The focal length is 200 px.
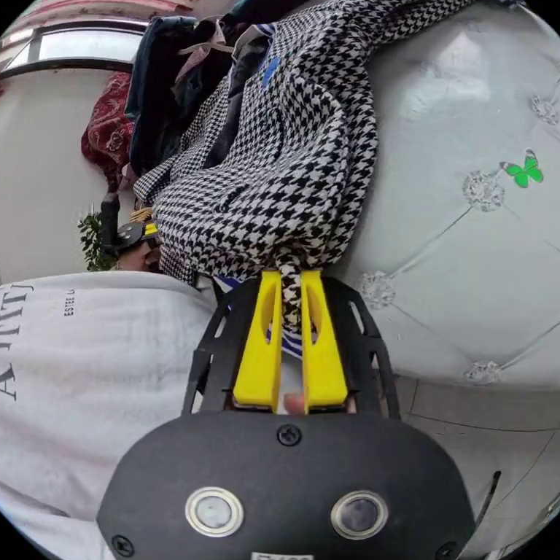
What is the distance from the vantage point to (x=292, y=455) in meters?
0.040

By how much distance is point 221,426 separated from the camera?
4.6cm

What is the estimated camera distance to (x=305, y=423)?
1.85 inches

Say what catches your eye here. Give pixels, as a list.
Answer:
- jacket [295, 138]
- white quilted bed [485, 226]

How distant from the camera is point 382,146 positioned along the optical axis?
0.114 metres

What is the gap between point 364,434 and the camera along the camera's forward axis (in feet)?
0.140

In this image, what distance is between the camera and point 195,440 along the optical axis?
1.68 inches

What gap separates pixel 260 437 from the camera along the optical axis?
0.044 m
